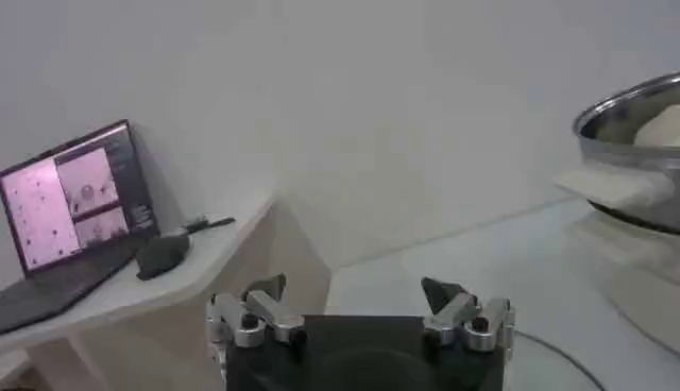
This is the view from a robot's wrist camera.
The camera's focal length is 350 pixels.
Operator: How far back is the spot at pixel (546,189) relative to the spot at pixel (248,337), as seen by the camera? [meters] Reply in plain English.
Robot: The front-to-back separation from the spot at pixel (248,337) back to the spot at pixel (546,189) is 0.544 m.
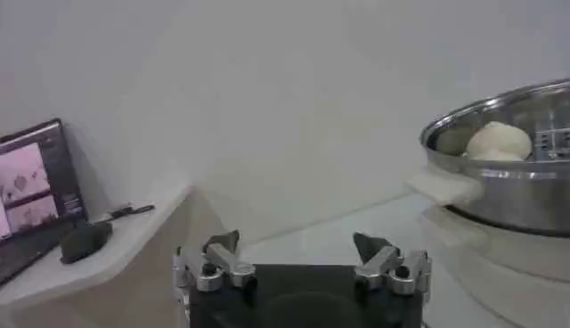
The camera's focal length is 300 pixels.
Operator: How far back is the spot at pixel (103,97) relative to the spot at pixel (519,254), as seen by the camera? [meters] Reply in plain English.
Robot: The front-to-back separation from the spot at pixel (519,254) back to the spot at pixel (103,97) is 0.391 m.
